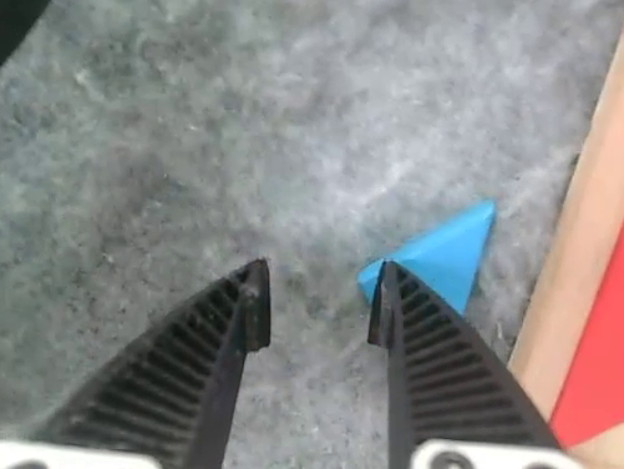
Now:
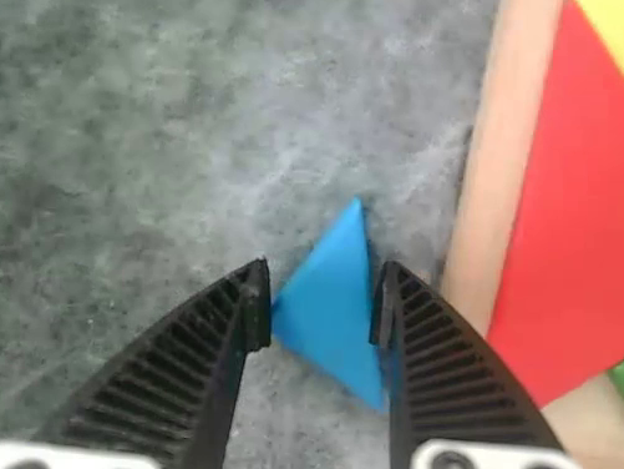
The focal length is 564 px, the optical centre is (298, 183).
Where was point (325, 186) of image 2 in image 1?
[430, 199]
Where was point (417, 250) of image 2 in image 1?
[517, 264]
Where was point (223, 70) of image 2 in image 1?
[346, 81]
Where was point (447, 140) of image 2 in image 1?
[554, 164]
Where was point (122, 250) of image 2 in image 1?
[229, 244]
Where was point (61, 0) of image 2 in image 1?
[200, 2]
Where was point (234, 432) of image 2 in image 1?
[313, 429]
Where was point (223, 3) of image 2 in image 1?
[353, 18]
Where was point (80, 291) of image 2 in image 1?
[183, 280]
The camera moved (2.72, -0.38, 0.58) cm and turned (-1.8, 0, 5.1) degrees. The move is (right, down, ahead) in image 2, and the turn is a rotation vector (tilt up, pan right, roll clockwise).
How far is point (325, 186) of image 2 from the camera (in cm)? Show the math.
Match in image 1: (430, 199)
Lens distortion: small
Corrected for the turn = (430, 199) rotated by (1.8, 0, -5.1) degrees = (430, 170)
Parallax in x = 430 - 325 = 105 px
Pixels from centre = 430 - 298 = 132 px
Depth = (focal length * move right - pixels from centre * move ahead) / parallax = (564 * 2.72 - 132 * 0.58) / 105 = (1534.08 - 76.56) / 105 = 1457.52 / 105 = 13.9 cm
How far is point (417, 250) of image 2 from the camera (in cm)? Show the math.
Match in image 1: (517, 264)
Lens distortion: small
Corrected for the turn = (517, 264) rotated by (1.8, 0, -5.1) degrees = (522, 226)
Parallax in x = 522 - 417 = 105 px
Pixels from centre = 522 - 298 = 224 px
Depth = (focal length * move right - pixels from centre * move ahead) / parallax = (564 * 2.72 - 224 * 0.58) / 105 = (1534.08 - 129.92) / 105 = 1404.16 / 105 = 13.4 cm
